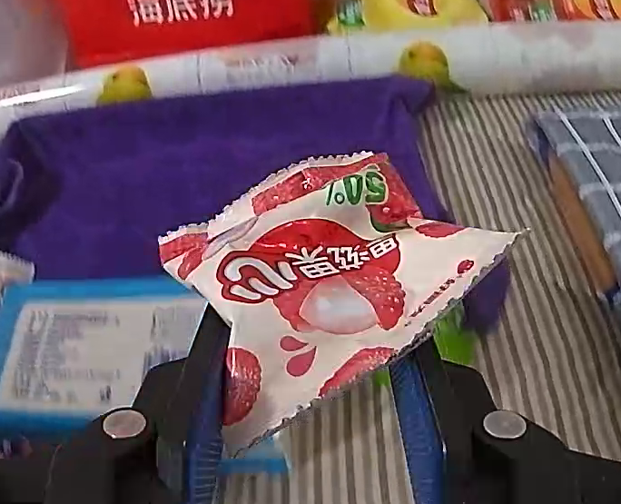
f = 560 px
If you measured from the camera, how much farther would pixel <471, 192> be than the blue-edged packet seen at <76, 349>? A rough figure will do. Answer in a sentence. -> I'd say 14 cm.
If you measured from the camera, how much farther would pixel <42, 167> be than pixel <518, 290>? A rough figure will do. Answer in a sentence. -> I'd say 10 cm.
If you measured from the camera, how much farther would pixel <292, 90> be than pixel <526, 394>? A rough figure will do. Answer in a sentence. -> I'd say 15 cm.
If you measured from the camera, how much farther would pixel <203, 77> be than pixel <582, 411>? A rough figure will do. Answer in a sentence. -> I'd say 16 cm.
How far is pixel <203, 77> from the blue-edged packet seen at <76, 349>? A rough figure will do. Tell me briefly. -> 26 cm
